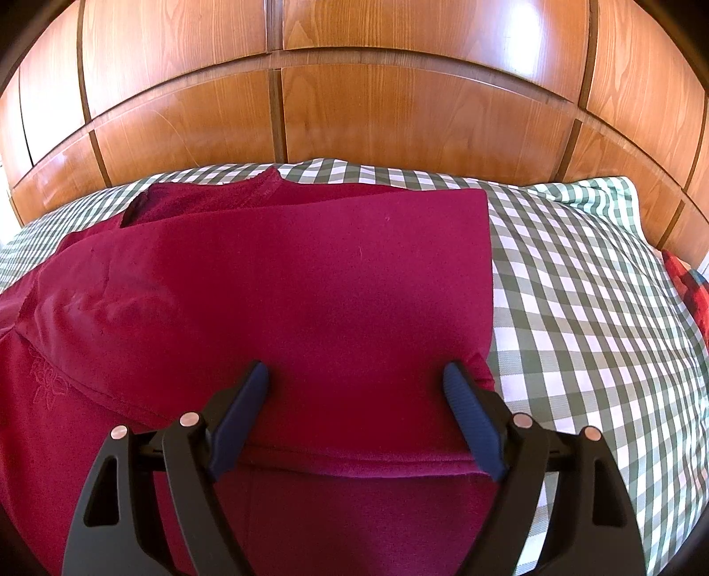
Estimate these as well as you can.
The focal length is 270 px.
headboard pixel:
(354, 110)
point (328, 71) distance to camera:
23.6 cm
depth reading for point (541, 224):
23.3 cm
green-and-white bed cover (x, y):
(576, 310)
